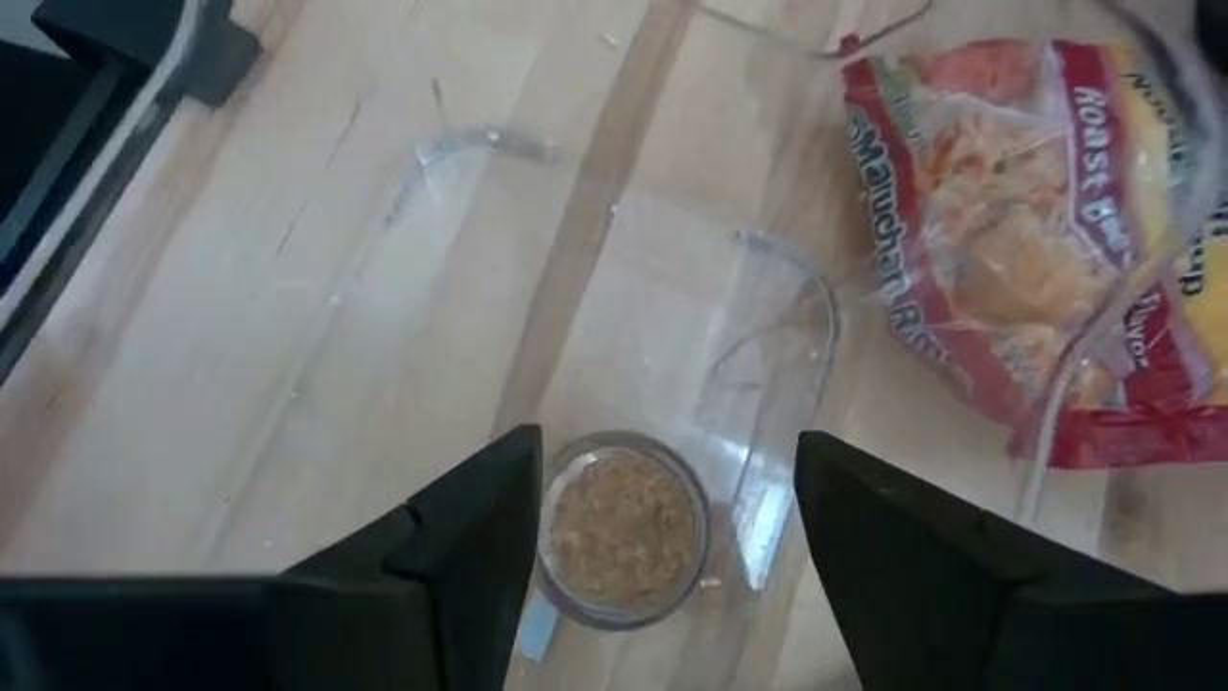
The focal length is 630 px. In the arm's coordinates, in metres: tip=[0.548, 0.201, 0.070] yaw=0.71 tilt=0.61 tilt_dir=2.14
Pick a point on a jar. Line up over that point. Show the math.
Jar: at (620, 528)
Where the gripper would land: (625, 474)
Offset right in the image ≈ -0.001 m
Offset up in the image ≈ -0.015 m
Image right, in the arm's axes = (cos(yaw), sin(yaw)) = (cos(0.71), sin(0.71)) = (0.758, 0.652)
Image up, in the arm's axes = (-sin(yaw), cos(yaw)) = (-0.652, 0.758)
Move = offset right × image right + offset up × image up = -0.001 × (0.758, 0.652) + (-0.015) × (-0.652, 0.758) = (0.009, -0.012) m
New position = tip + move = (0.548, 0.201) + (0.009, -0.012) = (0.557, 0.189) m
Length of the move = √(0.009² + (-0.012)²) = 0.015 m
Already lined up (within 0.02 m)? 0.015 < 0.02, so yes
